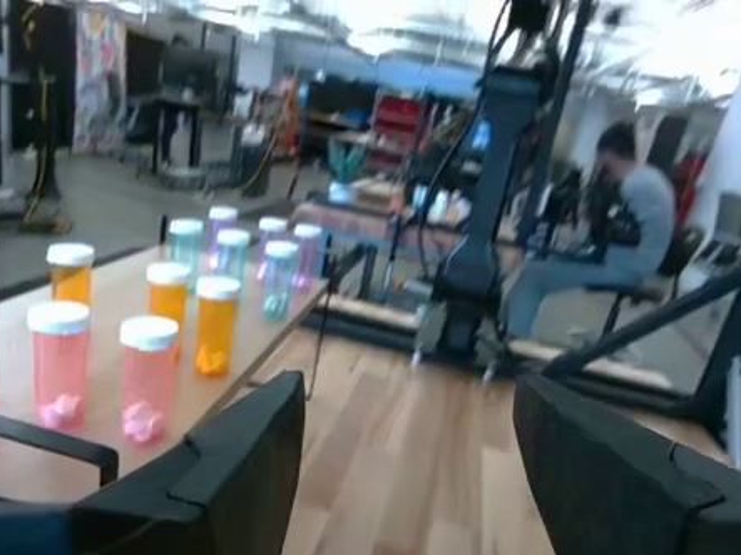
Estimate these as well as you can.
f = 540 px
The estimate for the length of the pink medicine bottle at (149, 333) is 63 millimetres.
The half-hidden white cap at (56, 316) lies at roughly 256 millimetres from the camera.
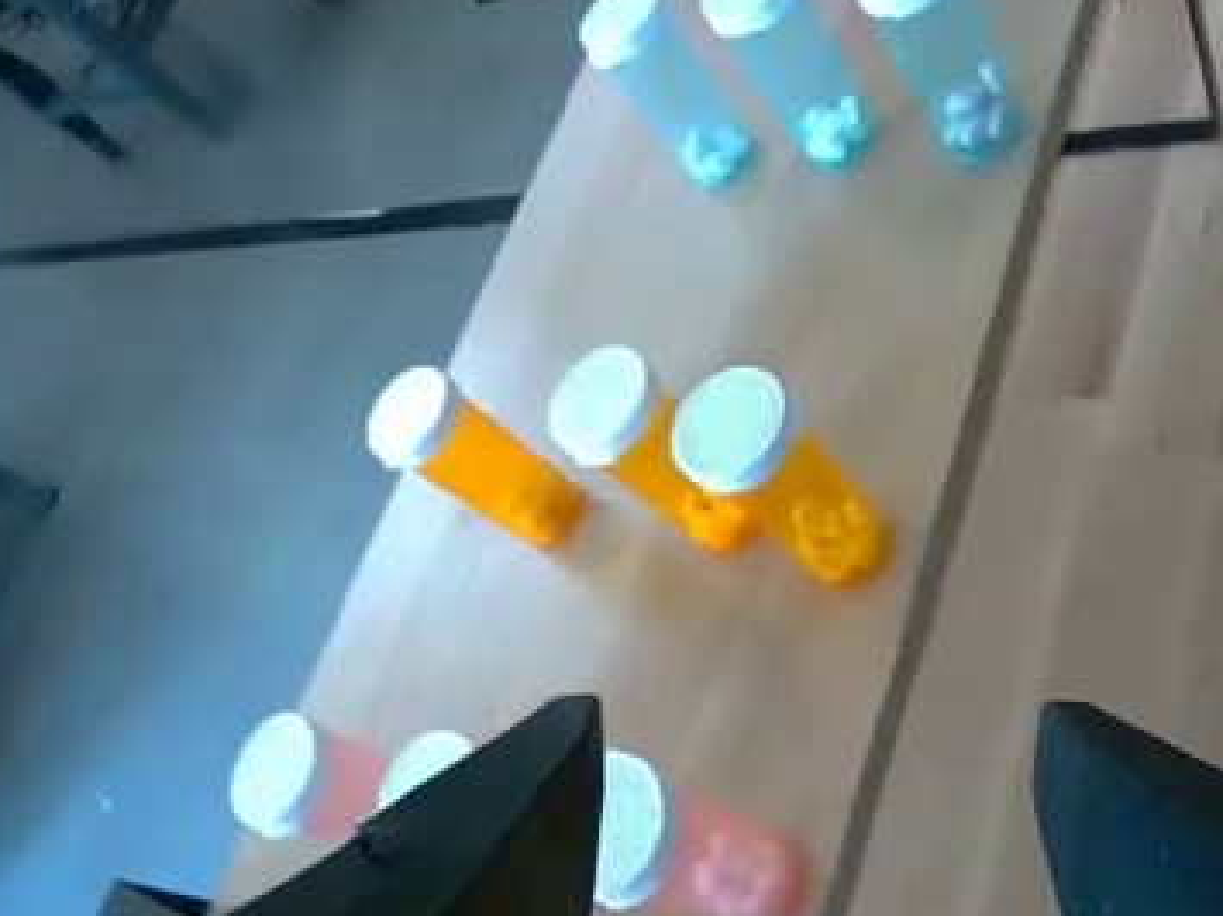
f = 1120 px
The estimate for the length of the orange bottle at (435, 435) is 63 millimetres.
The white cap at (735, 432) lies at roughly 226 millimetres from the camera.
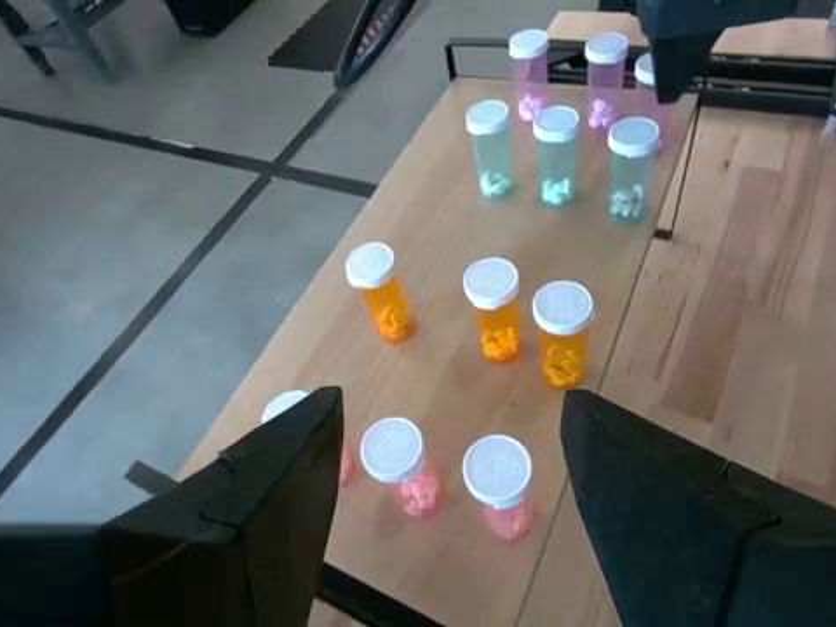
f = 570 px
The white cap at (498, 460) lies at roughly 219 millimetres from the camera.
